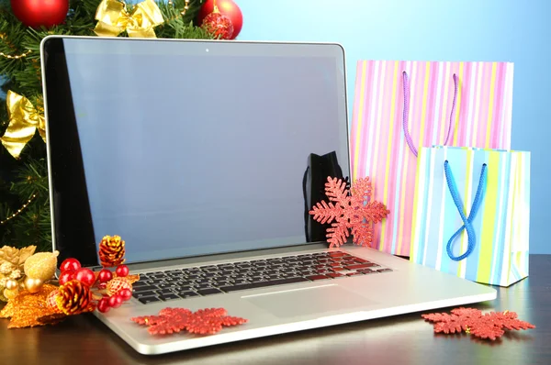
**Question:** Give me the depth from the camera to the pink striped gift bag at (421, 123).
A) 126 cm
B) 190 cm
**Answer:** A

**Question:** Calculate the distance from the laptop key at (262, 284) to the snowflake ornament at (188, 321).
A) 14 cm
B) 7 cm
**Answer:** A

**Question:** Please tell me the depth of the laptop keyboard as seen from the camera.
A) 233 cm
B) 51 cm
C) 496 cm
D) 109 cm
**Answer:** D

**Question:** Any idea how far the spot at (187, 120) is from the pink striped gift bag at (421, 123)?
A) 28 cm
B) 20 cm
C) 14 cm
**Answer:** A

